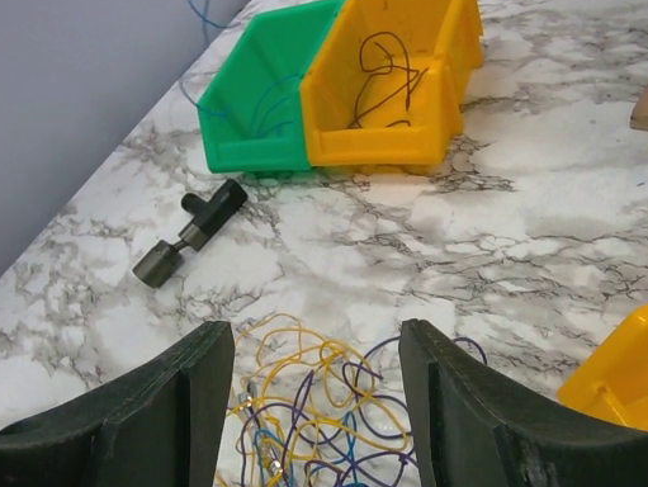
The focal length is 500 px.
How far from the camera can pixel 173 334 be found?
432mm

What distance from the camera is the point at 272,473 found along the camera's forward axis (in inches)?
12.34

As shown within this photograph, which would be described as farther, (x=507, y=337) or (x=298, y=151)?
(x=298, y=151)

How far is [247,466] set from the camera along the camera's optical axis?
0.325 m

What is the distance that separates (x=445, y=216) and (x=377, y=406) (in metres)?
0.154

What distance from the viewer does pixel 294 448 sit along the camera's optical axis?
1.043 ft

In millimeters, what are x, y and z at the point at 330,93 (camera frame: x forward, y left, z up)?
(447, -6, 132)

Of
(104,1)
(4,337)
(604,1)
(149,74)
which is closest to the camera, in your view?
(604,1)

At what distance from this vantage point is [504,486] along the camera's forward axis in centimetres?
6.1

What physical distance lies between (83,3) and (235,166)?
0.404 m

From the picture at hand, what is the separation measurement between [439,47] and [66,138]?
0.555 metres

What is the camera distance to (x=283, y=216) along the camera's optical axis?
1.513 ft

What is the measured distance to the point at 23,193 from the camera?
68.0 cm

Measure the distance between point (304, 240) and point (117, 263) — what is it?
0.752 feet

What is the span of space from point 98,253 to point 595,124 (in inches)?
19.86

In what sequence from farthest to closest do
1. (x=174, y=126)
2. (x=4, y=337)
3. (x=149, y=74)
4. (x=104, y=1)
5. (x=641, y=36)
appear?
(x=149, y=74)
(x=104, y=1)
(x=174, y=126)
(x=4, y=337)
(x=641, y=36)

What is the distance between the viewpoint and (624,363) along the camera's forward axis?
0.216 metres

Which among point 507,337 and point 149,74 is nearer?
point 507,337

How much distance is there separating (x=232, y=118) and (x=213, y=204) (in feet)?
0.324

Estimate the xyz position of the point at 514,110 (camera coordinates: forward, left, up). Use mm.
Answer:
(416, -159, 110)

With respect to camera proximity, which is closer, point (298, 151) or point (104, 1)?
point (298, 151)

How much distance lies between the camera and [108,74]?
2.399 feet

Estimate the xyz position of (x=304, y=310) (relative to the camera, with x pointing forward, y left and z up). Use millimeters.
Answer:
(384, 15, -52)
